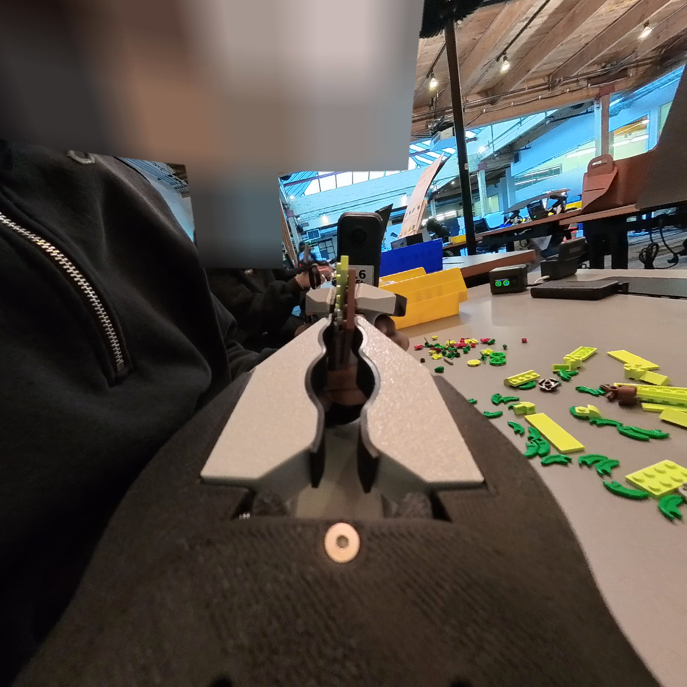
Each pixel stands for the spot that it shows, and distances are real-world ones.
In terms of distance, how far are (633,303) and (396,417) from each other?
585 millimetres

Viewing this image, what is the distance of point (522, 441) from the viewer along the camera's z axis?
232 millimetres

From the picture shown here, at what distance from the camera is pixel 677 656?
108 millimetres

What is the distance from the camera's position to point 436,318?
25.06 inches

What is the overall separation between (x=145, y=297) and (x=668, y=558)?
0.355 m

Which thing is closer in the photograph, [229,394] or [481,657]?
[481,657]

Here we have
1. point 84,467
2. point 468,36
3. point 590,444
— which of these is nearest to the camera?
point 84,467

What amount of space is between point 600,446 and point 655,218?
6.978ft

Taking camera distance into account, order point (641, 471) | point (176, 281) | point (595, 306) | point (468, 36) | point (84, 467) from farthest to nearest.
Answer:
point (468, 36)
point (595, 306)
point (176, 281)
point (641, 471)
point (84, 467)

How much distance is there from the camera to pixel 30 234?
0.152 m

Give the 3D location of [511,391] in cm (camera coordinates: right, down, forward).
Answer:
(17.5, 5.0, 30.1)

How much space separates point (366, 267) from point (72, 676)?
29.0 cm

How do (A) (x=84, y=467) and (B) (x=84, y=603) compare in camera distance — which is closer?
(B) (x=84, y=603)

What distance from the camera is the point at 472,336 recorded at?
483mm

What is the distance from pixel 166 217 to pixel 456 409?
33.9 cm

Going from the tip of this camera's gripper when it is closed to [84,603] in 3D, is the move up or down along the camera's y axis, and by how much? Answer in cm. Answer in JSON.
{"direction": "down", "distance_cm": 5.6}

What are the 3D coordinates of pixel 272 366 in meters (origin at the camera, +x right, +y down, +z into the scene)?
(-0.024, 0.008, 0.097)

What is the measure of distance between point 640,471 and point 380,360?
0.662 ft

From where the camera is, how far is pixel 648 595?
0.126 m

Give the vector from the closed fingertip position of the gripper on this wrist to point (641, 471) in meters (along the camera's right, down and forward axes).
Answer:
(0.184, 0.094, 0.026)

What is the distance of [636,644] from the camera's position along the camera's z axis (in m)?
0.113

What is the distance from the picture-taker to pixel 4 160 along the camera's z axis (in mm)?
165

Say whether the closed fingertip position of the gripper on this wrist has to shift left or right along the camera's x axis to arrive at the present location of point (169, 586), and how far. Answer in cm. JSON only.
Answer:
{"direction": "left", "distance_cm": 2.7}

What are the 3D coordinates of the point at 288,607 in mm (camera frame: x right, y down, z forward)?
(-8, 39, 43)

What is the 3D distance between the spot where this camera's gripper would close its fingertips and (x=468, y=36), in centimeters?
617.3

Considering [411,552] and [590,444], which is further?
[590,444]

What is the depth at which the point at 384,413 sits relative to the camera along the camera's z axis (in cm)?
8.0
